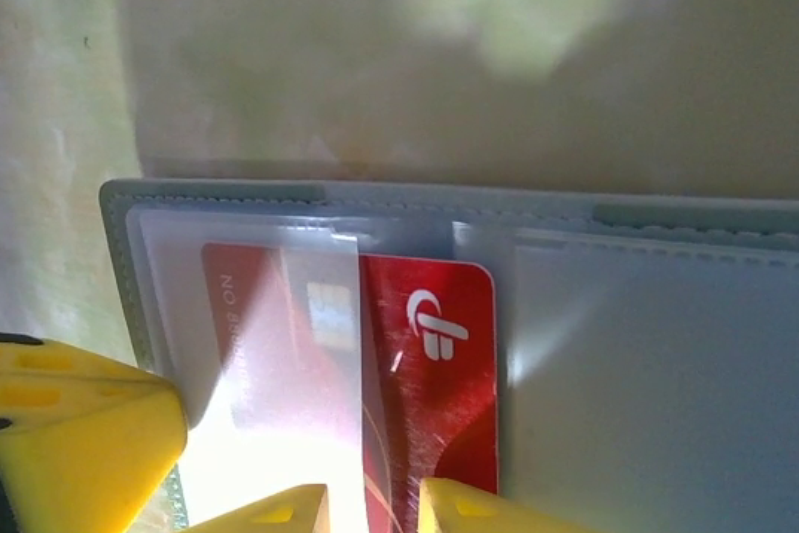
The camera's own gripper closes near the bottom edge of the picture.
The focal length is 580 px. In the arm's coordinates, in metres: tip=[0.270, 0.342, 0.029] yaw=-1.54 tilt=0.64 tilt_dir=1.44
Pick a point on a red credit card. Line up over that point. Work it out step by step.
Red credit card: pixel (442, 371)
Spot straight below the gripper: (397, 487)
Offset right in the image ~ 0.008 m
Offset up in the image ~ 0.024 m
Image right, in the arm's axes = (cos(yaw), sin(yaw)) = (cos(-1.54), sin(-1.54)) = (0.031, -1.000)
Image up, in the arm's axes = (-sin(yaw), cos(yaw)) = (1.000, 0.031)
Move = offset right * image right + offset up * image up = 0.008 * (0.031, -1.000) + 0.024 * (1.000, 0.031) = (0.024, -0.007) m
Target = tip + move = (0.270, 0.342) + (0.024, -0.007) = (0.294, 0.335) m
Distance to move = sqrt(0.024**2 + (-0.007)**2) = 0.025 m
Lined up before the move (within 0.02 m)? 0.025 >= 0.02, so no
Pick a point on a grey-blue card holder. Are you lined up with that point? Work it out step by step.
Grey-blue card holder: pixel (658, 416)
Spot straight below the gripper: (397, 487)
Offset right in the image ~ 0.036 m
Offset up in the image ~ 0.023 m
Image right, in the arm's axes = (cos(yaw), sin(yaw)) = (cos(-1.54), sin(-1.54)) = (0.031, -1.000)
Image up, in the arm's axes = (-sin(yaw), cos(yaw)) = (1.000, 0.031)
Move = offset right * image right + offset up * image up = 0.036 * (0.031, -1.000) + 0.023 * (1.000, 0.031) = (0.024, -0.035) m
Target = tip + move = (0.270, 0.342) + (0.024, -0.035) = (0.294, 0.307) m
Distance to move = sqrt(0.024**2 + (-0.035)**2) = 0.042 m
Lined up (within 0.02 m)? 0.042 >= 0.02, so no
